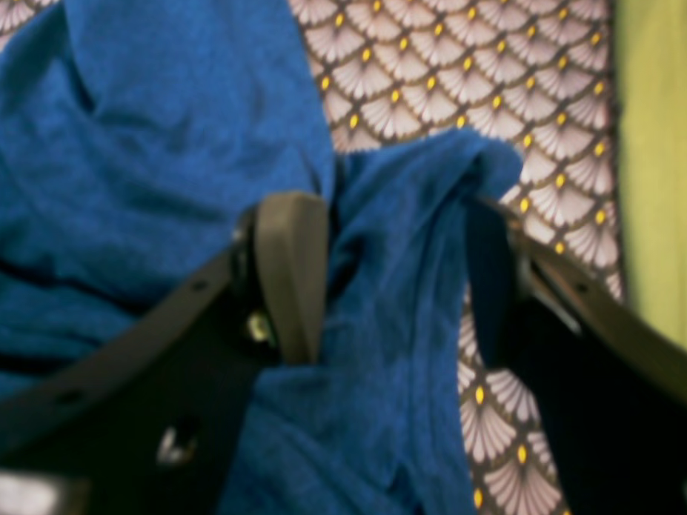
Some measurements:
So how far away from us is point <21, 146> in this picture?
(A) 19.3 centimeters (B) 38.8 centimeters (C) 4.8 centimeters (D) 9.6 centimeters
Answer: A
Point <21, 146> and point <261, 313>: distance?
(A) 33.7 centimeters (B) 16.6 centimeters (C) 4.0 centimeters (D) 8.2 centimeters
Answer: B
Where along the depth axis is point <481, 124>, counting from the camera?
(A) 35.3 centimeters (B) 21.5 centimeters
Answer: B
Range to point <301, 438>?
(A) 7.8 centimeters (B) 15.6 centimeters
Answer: B
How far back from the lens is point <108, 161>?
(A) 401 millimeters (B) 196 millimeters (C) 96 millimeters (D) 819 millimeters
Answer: B
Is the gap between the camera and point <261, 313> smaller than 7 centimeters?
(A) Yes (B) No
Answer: B
